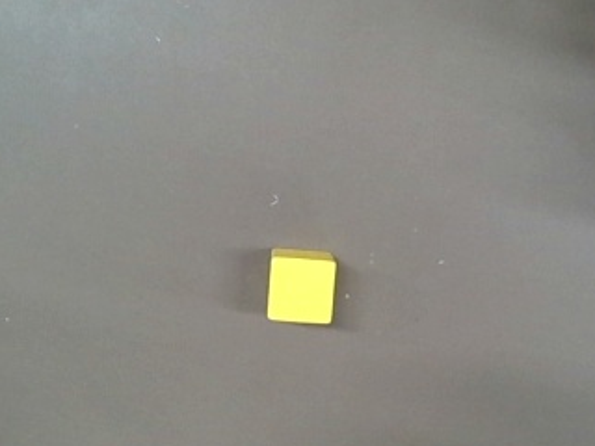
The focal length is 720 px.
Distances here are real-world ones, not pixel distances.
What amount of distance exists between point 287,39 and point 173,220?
17.1cm

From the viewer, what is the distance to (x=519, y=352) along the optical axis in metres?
0.604

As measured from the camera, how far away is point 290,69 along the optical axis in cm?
57.7

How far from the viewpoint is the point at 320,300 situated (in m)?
0.550

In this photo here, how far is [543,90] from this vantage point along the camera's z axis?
57.9cm

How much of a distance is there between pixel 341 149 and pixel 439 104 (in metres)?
0.088

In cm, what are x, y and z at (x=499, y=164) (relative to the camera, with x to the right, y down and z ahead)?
(16.6, -4.8, 58.6)

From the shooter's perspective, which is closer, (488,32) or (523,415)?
(488,32)

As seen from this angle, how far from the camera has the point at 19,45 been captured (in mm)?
575

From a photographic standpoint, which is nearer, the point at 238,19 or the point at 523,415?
the point at 238,19

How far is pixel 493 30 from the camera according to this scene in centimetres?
57.3

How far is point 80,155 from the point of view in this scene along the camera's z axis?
58.5 cm

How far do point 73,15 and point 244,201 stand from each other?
197 millimetres

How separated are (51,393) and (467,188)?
0.387m

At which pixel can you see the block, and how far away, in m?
[300,288], 0.550 m

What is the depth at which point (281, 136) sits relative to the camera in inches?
22.97

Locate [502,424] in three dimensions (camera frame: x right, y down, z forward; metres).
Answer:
(0.178, 0.175, 0.612)
